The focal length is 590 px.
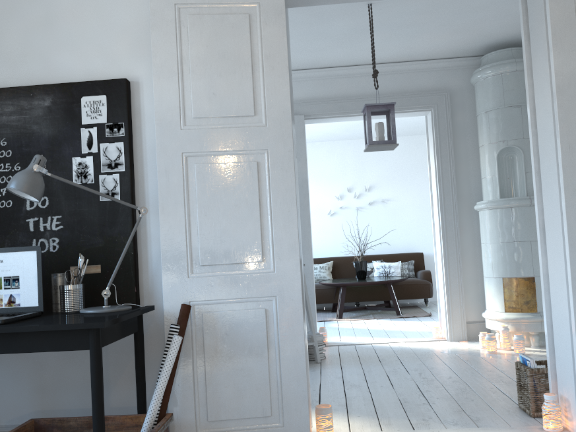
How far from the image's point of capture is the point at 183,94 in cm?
285

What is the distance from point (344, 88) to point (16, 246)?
154 inches

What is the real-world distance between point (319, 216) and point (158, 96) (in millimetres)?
7226

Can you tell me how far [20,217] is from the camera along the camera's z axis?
9.74ft

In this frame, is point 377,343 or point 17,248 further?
point 377,343

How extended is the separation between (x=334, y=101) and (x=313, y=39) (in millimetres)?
963

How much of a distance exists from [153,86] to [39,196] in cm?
76

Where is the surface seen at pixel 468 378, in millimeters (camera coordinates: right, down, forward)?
(1296, 1164, 4191)

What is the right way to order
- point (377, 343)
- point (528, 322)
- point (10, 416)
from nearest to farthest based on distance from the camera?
point (10, 416) < point (528, 322) < point (377, 343)

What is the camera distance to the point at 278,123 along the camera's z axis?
2.89 meters

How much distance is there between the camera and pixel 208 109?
2857 mm

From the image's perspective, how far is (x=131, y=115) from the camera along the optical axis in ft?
9.90

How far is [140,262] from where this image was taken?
9.76ft

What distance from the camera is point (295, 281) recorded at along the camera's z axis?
2843 mm

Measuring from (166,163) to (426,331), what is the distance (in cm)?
453

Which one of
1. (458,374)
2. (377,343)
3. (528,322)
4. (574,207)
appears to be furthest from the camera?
(377,343)

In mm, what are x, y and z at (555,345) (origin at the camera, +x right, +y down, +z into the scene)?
(1381, 672, 3025)

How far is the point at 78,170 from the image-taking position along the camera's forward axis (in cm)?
296

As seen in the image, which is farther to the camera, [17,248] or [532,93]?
[532,93]

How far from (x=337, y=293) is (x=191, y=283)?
626cm

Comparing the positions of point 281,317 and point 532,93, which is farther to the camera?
point 532,93

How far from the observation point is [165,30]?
113 inches

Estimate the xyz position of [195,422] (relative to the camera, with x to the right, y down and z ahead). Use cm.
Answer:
(-44, 98, 276)
